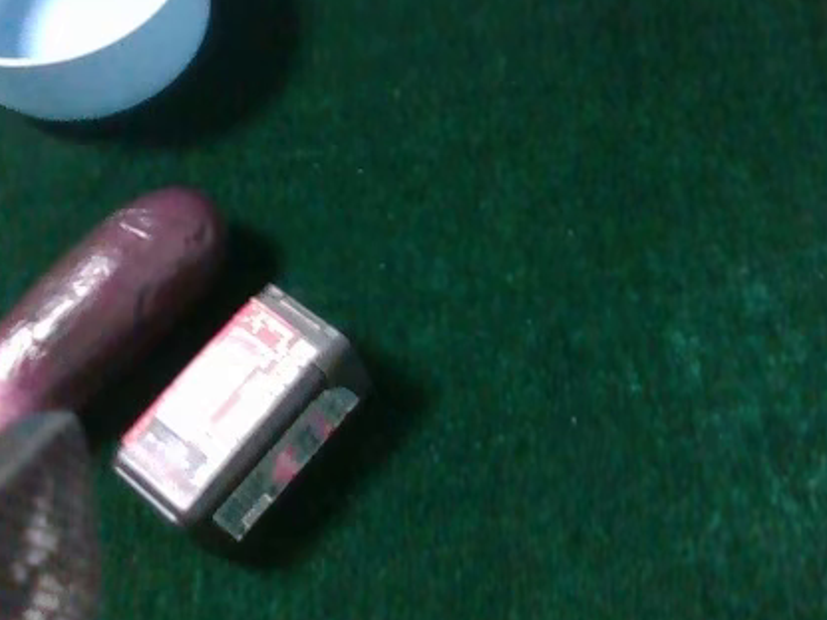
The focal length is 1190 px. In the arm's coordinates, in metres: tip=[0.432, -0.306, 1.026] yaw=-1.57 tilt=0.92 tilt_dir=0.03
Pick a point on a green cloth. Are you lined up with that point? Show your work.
Green cloth: at (684, 102)
Going straight down, the gripper lands: below the picture
Offset right in the picture ~ 0.058 m
Offset up in the picture ~ 0.245 m
Picture right, in the arm's axes = (cos(yaw), sin(yaw)) = (cos(-1.57), sin(-1.57)) = (0.001, -1.000)
Picture up, in the arm's axes = (-sin(yaw), cos(yaw)) = (1.000, 0.001)
Move = offset right * picture right + offset up * picture up = 0.058 * (0.001, -1.000) + 0.245 * (1.000, 0.001) = (0.245, -0.058) m
New position = tip + move = (0.432, -0.306) + (0.245, -0.058) = (0.677, -0.364) m
Length of the move = sqrt(0.245**2 + (-0.058)**2) = 0.252 m
Lined up (within 0.02 m)? 0.252 >= 0.02, so no
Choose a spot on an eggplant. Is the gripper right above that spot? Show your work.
Eggplant: at (146, 265)
Going straight down, the gripper lands: below the picture
Offset right in the picture ~ -0.142 m
Offset up in the picture ~ 0.154 m
Picture right, in the arm's axes = (cos(yaw), sin(yaw)) = (cos(-1.57), sin(-1.57)) = (0.001, -1.000)
Picture up, in the arm's axes = (-sin(yaw), cos(yaw)) = (1.000, 0.001)
Move = offset right * picture right + offset up * picture up = -0.142 * (0.001, -1.000) + 0.154 * (1.000, 0.001) = (0.154, 0.142) m
New position = tip + move = (0.432, -0.306) + (0.154, 0.142) = (0.586, -0.164) m
Length of the move = sqrt(0.154**2 + 0.142**2) = 0.209 m
Lined up (within 0.02 m)? 0.209 >= 0.02, so no
